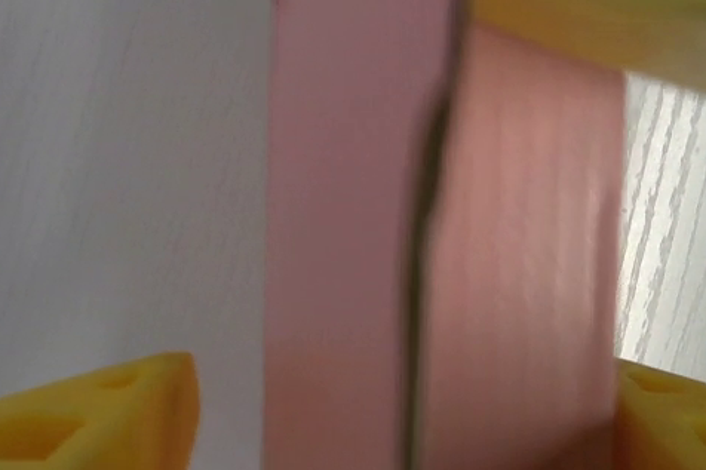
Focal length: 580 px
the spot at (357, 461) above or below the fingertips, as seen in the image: below
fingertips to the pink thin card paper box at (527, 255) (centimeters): 3.6
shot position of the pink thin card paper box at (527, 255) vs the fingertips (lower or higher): higher
